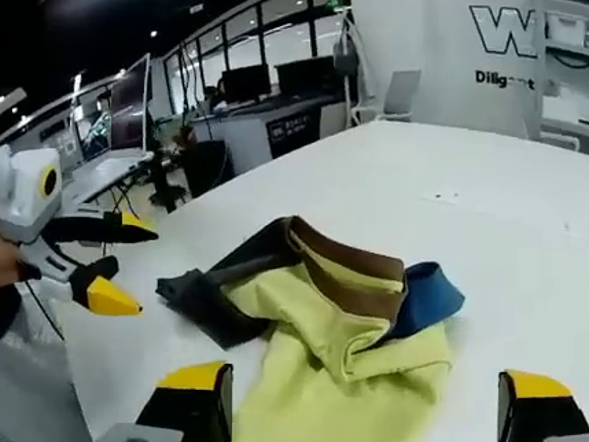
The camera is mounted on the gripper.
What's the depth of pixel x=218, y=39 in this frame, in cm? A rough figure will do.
427 cm, roughly.
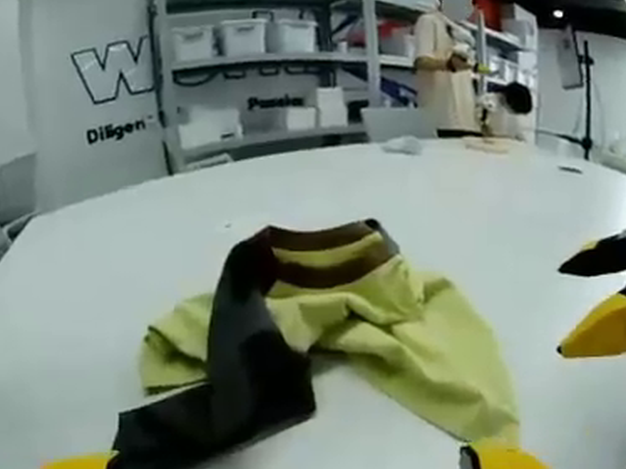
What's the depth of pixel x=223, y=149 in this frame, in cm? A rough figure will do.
225 cm, roughly.
